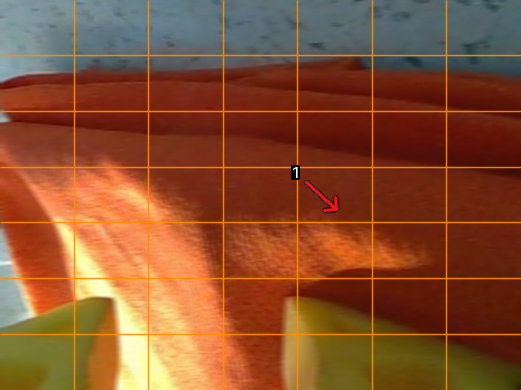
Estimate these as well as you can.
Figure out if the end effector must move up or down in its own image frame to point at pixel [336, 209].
up
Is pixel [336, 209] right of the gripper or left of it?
right
